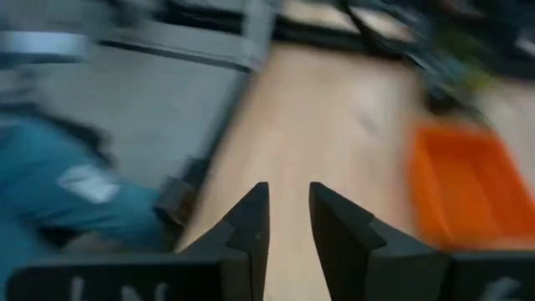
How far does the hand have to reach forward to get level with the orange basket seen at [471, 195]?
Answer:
232 mm.
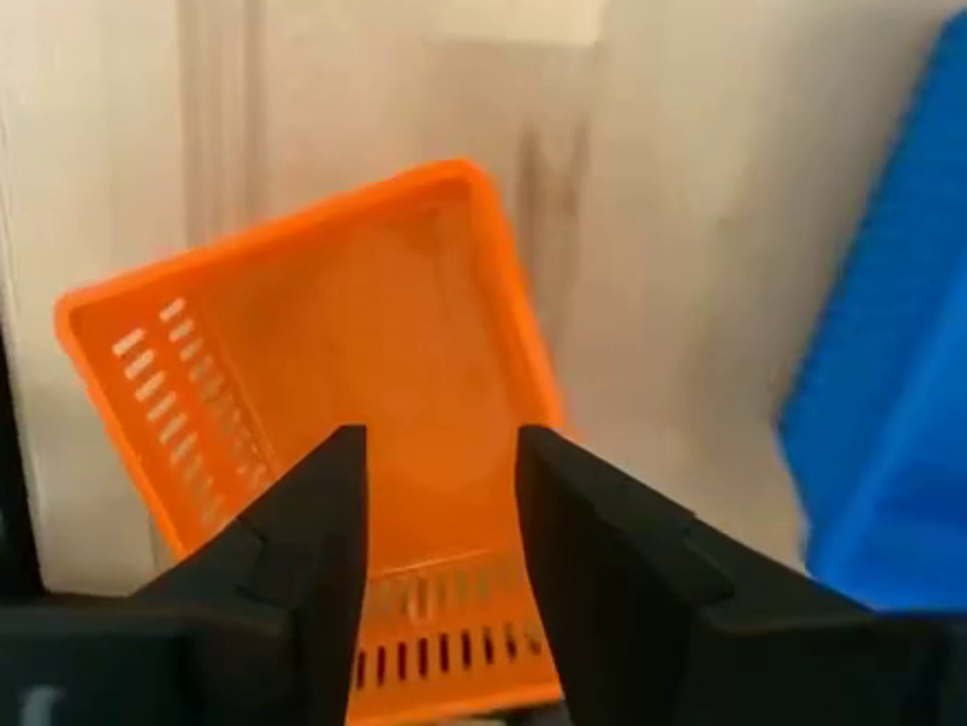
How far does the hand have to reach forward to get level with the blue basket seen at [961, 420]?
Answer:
93 mm.
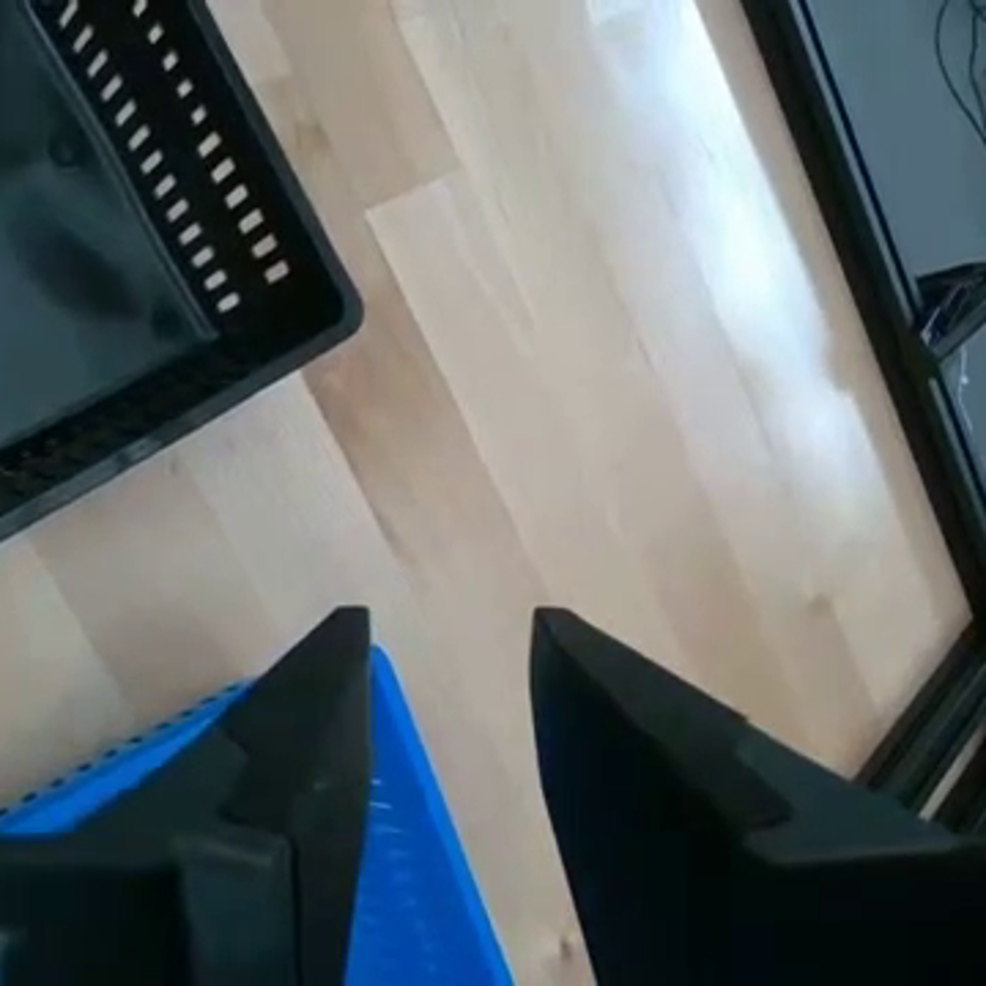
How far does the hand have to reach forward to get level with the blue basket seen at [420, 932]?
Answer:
80 mm.
